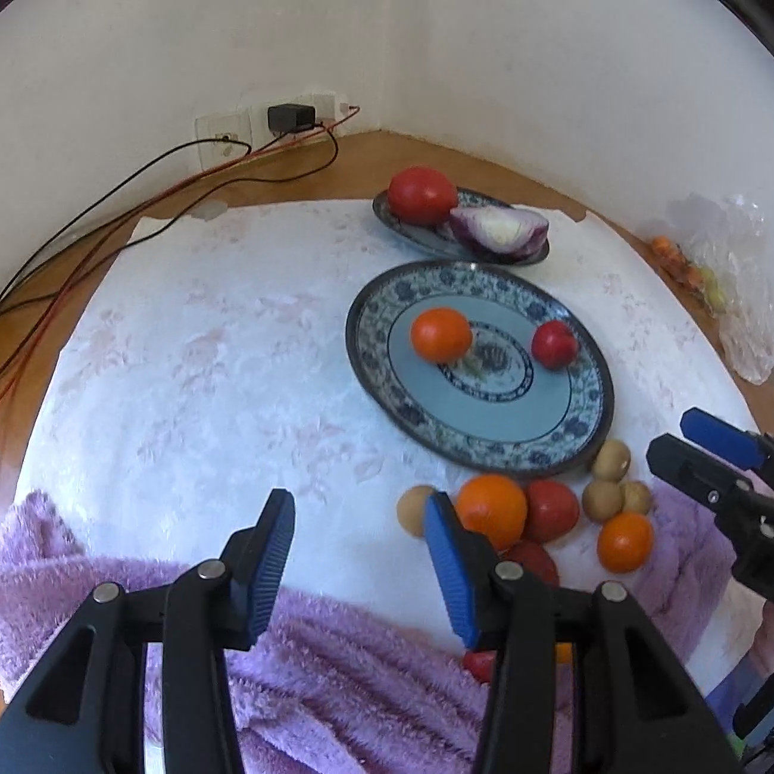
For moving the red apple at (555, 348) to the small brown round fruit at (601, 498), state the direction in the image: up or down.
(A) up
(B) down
(B) down
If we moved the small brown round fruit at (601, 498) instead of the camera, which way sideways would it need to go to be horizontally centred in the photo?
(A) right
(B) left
(B) left
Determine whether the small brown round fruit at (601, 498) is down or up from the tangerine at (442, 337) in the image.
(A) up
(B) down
(B) down
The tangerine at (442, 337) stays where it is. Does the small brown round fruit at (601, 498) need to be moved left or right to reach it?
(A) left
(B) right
(A) left
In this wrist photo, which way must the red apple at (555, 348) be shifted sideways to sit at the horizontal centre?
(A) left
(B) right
(A) left
